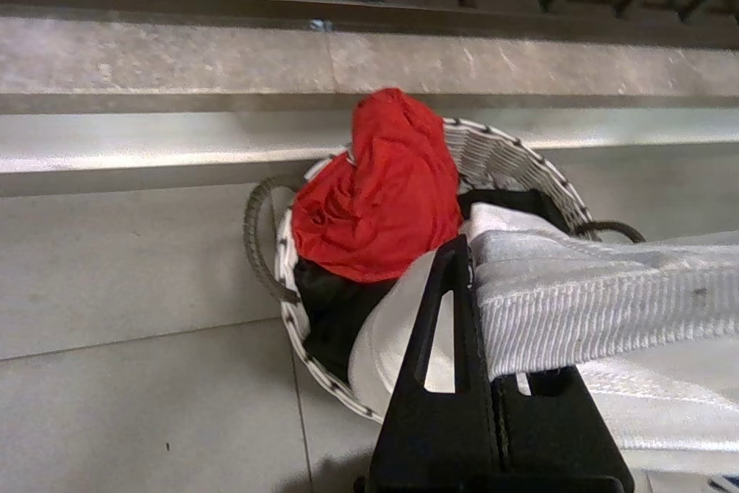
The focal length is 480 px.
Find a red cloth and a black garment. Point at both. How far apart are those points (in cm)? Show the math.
Red cloth: pixel (374, 210), depth ~ 50.0 cm
Black garment: pixel (341, 300), depth ~ 49.8 cm
Gap in the image plane ~ 9.9 cm
Depth gap = 50.0 - 49.8 = 0.2 cm
Total distance = sqrt(gap in the image plane**2 + depth gap**2) = sqrt(9.9**2 + 0.2**2) = 9.9 cm
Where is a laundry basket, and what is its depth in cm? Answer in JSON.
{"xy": [498, 164], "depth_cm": 63.8}
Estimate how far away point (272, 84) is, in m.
0.592
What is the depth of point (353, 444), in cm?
74.1
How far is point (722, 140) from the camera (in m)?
1.080
